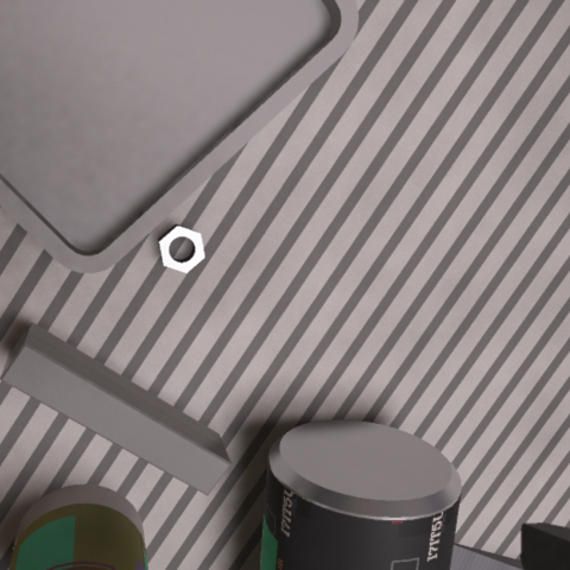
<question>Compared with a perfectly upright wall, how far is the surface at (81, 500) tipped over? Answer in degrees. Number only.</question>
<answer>1</answer>
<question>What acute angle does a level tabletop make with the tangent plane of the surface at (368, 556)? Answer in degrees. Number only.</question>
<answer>19</answer>
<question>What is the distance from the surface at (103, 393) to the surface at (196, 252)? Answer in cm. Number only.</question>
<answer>6.4</answer>
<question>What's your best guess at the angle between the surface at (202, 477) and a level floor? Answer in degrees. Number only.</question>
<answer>0</answer>
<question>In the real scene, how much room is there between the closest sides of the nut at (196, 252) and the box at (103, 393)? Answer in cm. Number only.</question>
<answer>4.8</answer>
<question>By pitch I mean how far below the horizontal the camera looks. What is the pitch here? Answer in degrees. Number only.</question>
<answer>69</answer>
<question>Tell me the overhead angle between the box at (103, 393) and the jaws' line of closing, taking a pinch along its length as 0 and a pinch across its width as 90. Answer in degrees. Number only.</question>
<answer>37</answer>
